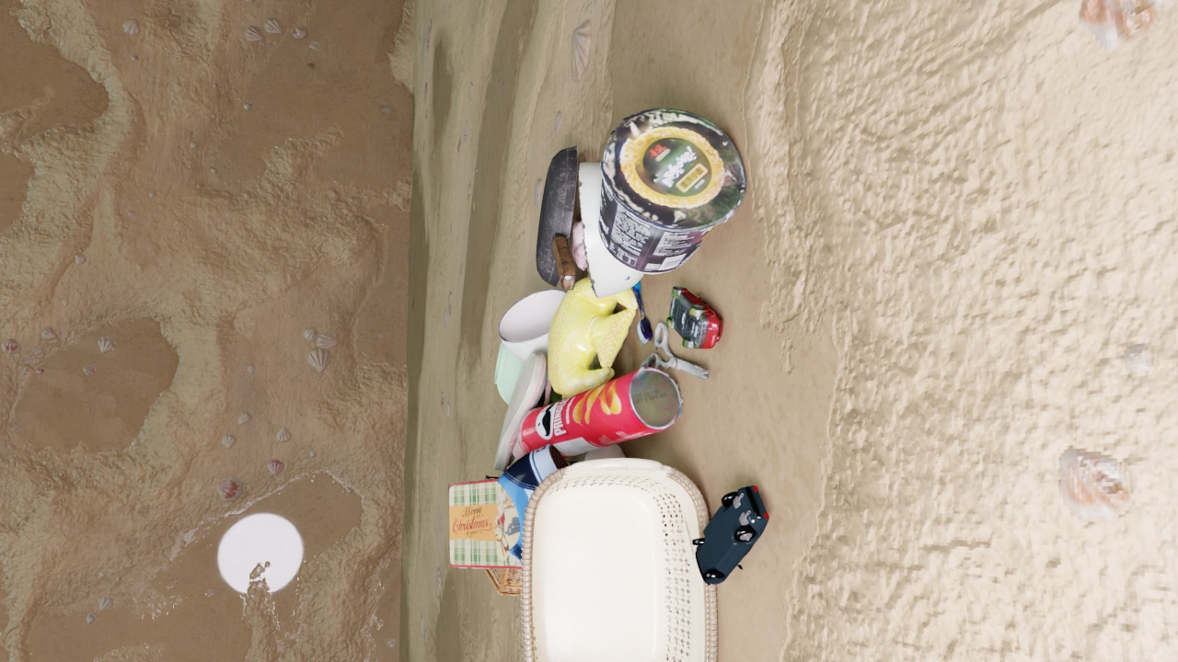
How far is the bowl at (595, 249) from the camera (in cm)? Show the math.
Opposite edges: (579, 163), (629, 289)
Real span parallel to the image plane ≈ 15.1 cm
Span in pixels = √((629 − 579)² + (289 − 163)²) = 136 px
Focal length ≈ 840 px
Depth = focal length × real span / span in pixels = 840 × 15.1 / 136 = 93.3 cm
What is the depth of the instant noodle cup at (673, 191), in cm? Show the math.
Opposite edges: (666, 108), (666, 272)
Real span parallel to the image plane ≈ 15.9 cm
Span in pixels = 272 − 108 = 164 px
Depth = focal length × real span / span in pixels = 840 × 15.9 / 164 = 81.4 cm
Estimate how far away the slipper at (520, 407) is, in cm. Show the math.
Opposite edges: (542, 352), (503, 470)
Real span parallel to the image plane ≈ 17.4 cm
Span in pixels = √((542 − 503)² + (470 − 352)²) = 124 px
Depth = focal length × real span / span in pixels = 840 × 17.4 / 124 = 117.9 cm
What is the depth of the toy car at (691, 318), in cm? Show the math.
Opposite edges: (687, 288), (687, 348)
Real span parallel to the image plane ≈ 5.8 cm
Span in pixels = 348 − 288 = 60 px
Depth = focal length × real span / span in pixels = 840 × 5.8 / 60 = 81.2 cm
